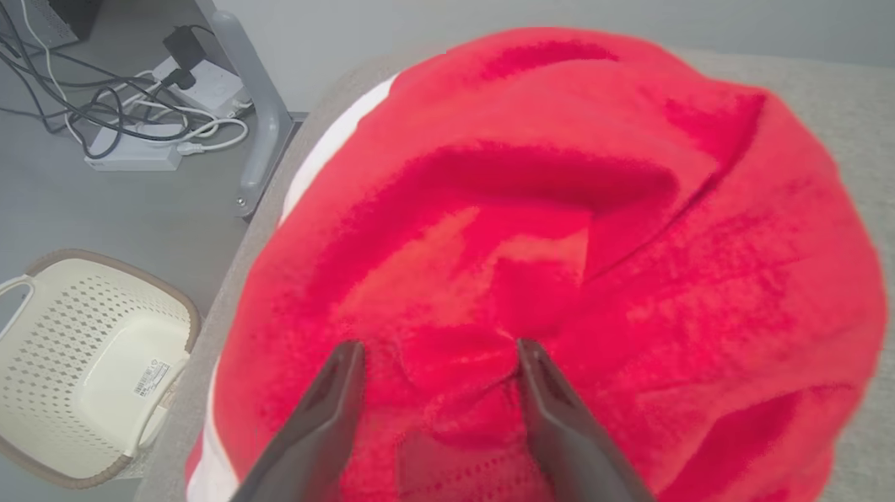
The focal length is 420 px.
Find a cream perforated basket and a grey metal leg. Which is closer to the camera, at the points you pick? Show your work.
Cream perforated basket: at (62, 388), depth: about 55.4 cm
Grey metal leg: at (275, 120), depth: about 66.0 cm
Compare the depths: 55.4 < 66.0
Answer: cream perforated basket
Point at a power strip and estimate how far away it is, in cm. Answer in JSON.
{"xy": [219, 95], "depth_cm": 83.1}
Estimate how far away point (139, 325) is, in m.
0.614
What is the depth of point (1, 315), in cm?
49.8
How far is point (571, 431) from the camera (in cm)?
7.6
